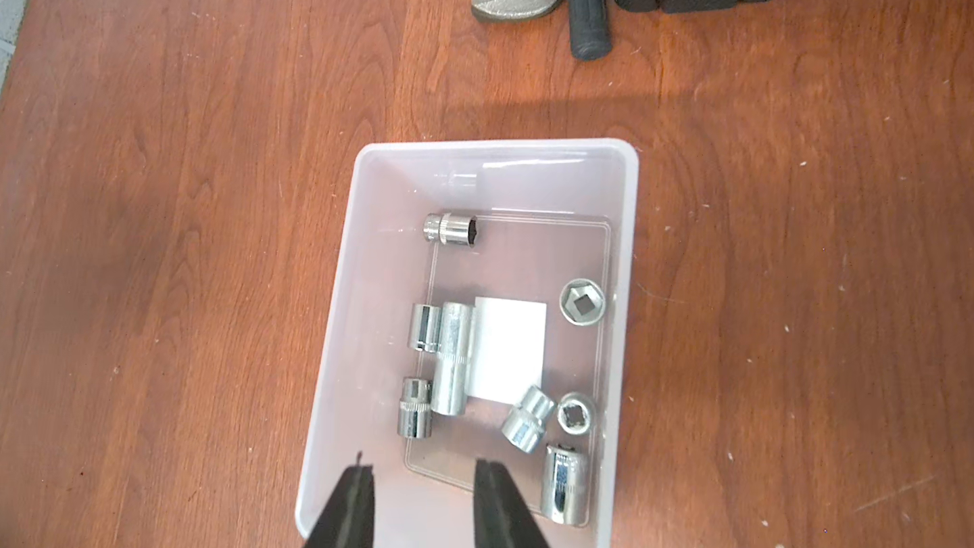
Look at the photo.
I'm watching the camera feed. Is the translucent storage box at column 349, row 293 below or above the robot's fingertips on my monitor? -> Above
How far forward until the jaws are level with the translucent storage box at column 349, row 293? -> 0.096 meters
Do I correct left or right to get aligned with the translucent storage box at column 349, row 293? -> Left
